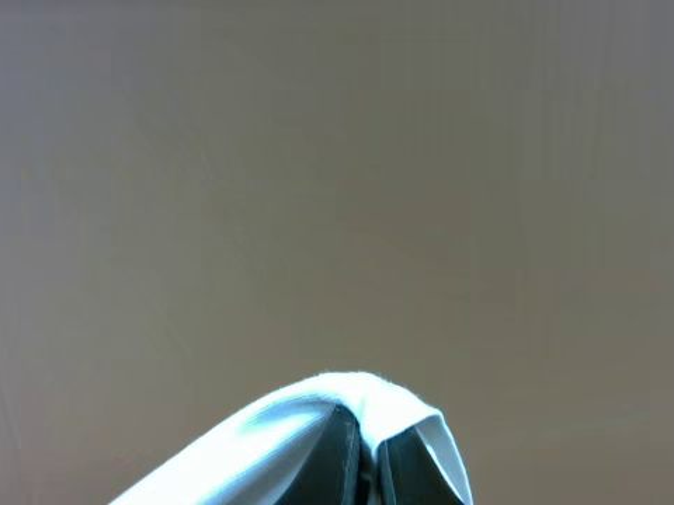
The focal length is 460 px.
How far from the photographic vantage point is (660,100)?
0.224 m

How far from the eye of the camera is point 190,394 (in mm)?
282

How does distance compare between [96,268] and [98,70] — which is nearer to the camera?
[98,70]

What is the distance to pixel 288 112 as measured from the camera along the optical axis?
0.242m

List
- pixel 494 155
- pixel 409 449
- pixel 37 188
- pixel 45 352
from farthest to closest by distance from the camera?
1. pixel 45 352
2. pixel 37 188
3. pixel 494 155
4. pixel 409 449

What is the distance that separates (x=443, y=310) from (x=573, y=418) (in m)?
0.110

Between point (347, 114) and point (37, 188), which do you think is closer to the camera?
point (347, 114)

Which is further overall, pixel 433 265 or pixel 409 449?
pixel 433 265

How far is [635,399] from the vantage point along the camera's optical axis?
263 millimetres

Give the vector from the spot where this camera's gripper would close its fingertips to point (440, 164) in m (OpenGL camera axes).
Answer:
(0.048, 0.082, -0.147)

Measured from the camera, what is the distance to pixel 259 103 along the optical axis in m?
0.242

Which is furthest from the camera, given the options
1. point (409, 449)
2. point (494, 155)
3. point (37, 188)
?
point (37, 188)

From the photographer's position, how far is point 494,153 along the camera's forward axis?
23.7 cm

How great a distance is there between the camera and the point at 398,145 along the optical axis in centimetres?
24.1

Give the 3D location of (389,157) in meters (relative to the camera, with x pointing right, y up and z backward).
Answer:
(0.029, 0.051, -0.243)

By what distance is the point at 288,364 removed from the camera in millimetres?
273

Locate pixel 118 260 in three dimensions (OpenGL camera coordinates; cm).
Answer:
(-12.1, -0.4, -26.6)

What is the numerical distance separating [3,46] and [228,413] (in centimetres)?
23.0

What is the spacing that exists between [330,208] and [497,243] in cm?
9.5

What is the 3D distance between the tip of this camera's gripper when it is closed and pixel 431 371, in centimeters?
18.4

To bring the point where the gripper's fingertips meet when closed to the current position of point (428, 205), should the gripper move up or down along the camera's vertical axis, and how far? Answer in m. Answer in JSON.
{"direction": "up", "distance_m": 0.060}

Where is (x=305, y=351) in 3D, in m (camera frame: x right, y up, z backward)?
(-0.018, -0.058, -0.270)

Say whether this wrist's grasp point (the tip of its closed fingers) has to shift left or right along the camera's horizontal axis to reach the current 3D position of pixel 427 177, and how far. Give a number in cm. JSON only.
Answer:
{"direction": "right", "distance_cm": 4.1}

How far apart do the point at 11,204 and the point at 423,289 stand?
0.758ft

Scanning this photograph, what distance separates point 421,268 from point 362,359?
6.5 cm

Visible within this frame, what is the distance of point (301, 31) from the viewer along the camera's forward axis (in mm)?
232

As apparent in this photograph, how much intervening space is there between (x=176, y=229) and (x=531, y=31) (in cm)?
21.5
